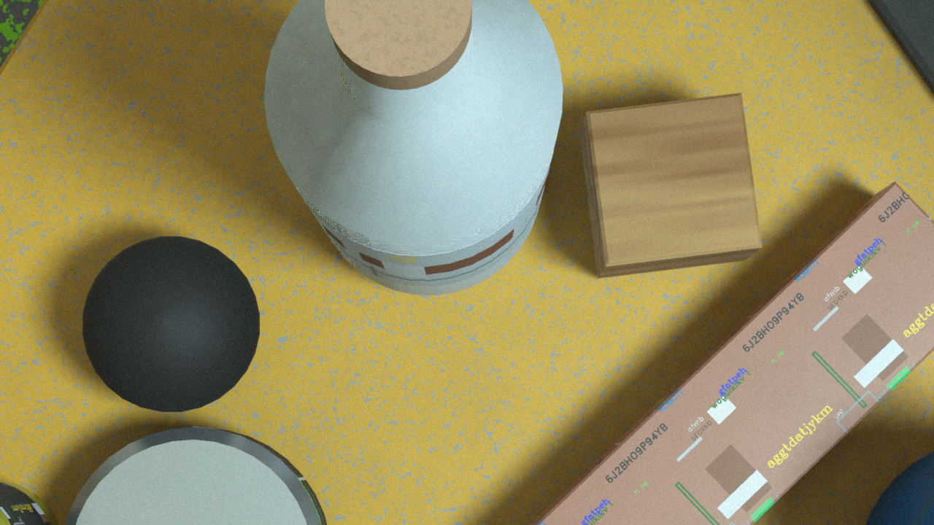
nearer of the bottle at (417, 131) and the point at (125, 440) ... bottle at (417, 131)
distance between the cube at (670, 185) and the bottle at (417, 131) (mm) ... 200
d(the ball at (171, 324), the point at (832, 459)) (mm) ... 224
